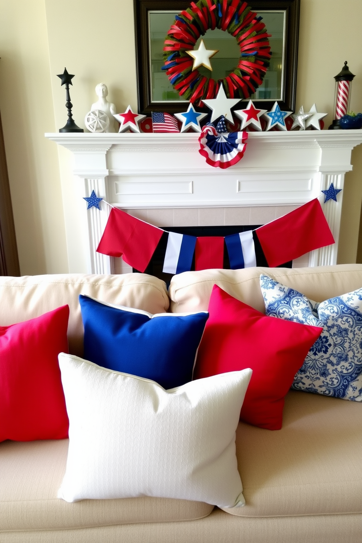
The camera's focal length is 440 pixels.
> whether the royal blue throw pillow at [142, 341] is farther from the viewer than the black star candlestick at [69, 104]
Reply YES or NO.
NO
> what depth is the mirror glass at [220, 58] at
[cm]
around 260.2 centimetres
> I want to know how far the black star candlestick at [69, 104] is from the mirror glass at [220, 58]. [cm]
around 92.4 centimetres
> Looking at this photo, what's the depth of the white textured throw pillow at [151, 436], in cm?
around 122.9 centimetres
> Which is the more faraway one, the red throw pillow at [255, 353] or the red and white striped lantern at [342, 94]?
the red and white striped lantern
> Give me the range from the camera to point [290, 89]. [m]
around 2.669 metres
